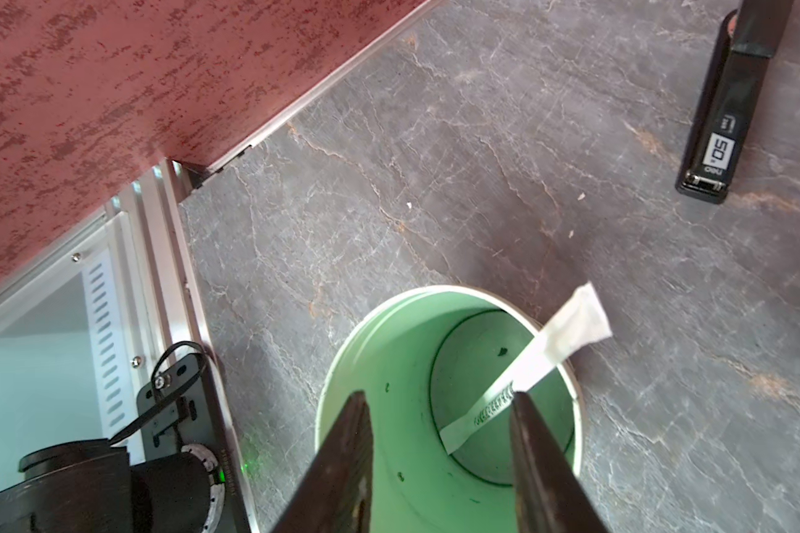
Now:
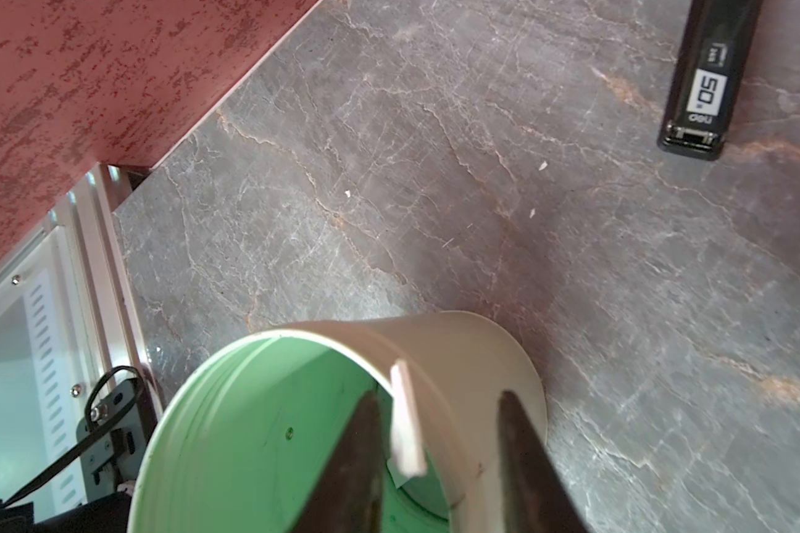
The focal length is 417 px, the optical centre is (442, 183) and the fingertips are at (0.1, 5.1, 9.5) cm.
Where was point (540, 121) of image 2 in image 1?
[580, 160]
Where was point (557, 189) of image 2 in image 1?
[592, 216]
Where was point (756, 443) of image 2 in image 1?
[746, 426]
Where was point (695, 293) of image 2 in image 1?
[702, 306]
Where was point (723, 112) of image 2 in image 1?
[730, 167]
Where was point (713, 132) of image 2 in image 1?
[722, 182]
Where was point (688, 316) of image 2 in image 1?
[696, 324]
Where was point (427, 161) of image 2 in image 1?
[481, 184]
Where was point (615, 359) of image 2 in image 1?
[636, 355]
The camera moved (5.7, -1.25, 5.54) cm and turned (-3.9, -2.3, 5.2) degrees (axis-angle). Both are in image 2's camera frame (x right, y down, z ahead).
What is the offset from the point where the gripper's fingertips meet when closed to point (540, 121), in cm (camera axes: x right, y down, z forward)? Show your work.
Same point in image 1: (580, 160)
Lens distortion: small
Without the rotation = (580, 160) rotated by (3.9, 2.3, -5.2) degrees = (596, 117)
Shift in x = 596 − 540 = 56 px
Pixels from centre = 596 − 442 = 154 px
Depth = (focal length × move right − pixels from centre × move ahead) / shift = (417 × 5.7 − 154 × 5.54) / 56 = (2376.9 − 853.16) / 56 = 1523.74 / 56 = 27.2 cm
Right of the camera ≈ 6.4 cm
Down from the camera ≈ -3.8 cm
Offset = (right, down, depth) − fingertips = (6.4, -3.8, 27.2) − (0.1, 5.1, 9.5) = (6.3, -8.9, 17.7) cm
Is that point where the fingertips would close? no
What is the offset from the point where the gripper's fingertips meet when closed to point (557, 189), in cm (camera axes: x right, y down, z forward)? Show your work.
Same point in image 1: (592, 216)
Lens distortion: small
Without the rotation = (592, 216) rotated by (3.9, 2.3, -5.2) degrees = (612, 173)
Shift in x = 612 − 557 = 55 px
Pixels from centre = 612 − 442 = 170 px
Depth = (focal length × move right − pixels from centre × move ahead) / shift = (417 × 5.7 − 170 × 5.54) / 55 = (2376.9 − 941.8) / 55 = 1435.1 / 55 = 26.1 cm
Right of the camera = (x − centre x) × depth / focal length = (557 − 442) × 26.1 / 417 = 7.2 cm
Down from the camera = (y − centre y) × depth / focal length = (189 − 183) × 26.1 / 417 = 0.4 cm
Offset = (right, down, depth) − fingertips = (7.2, 0.4, 26.1) − (0.1, 5.1, 9.5) = (7.1, -4.7, 16.6) cm
Is that point where the fingertips would close? no
